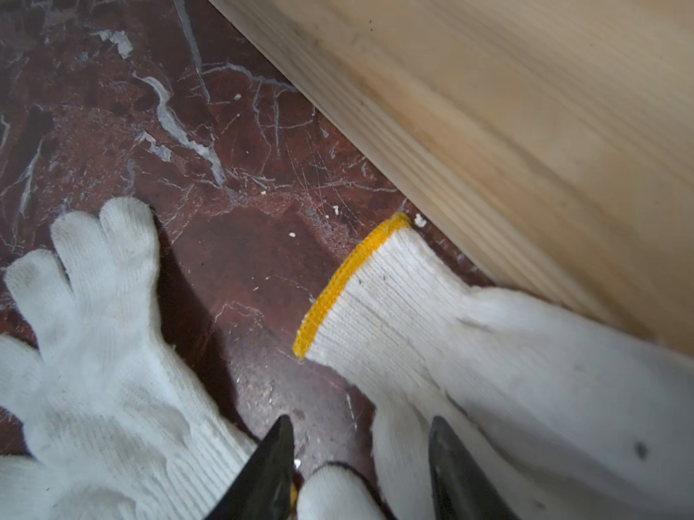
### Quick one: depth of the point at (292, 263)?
14.9 centimetres

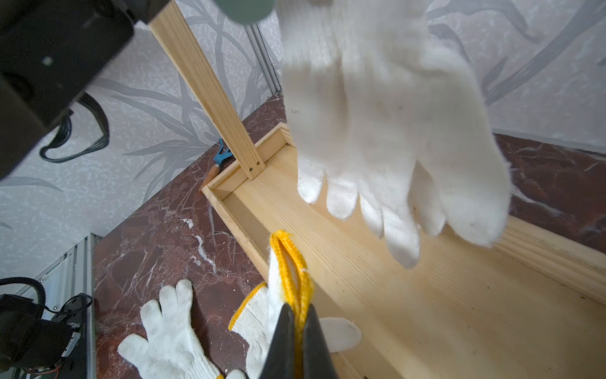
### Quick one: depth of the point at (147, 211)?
58.2 centimetres

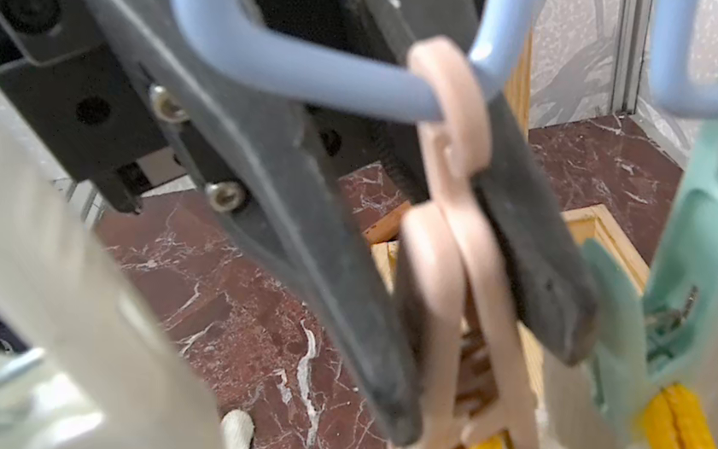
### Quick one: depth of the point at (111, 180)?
13.4 centimetres

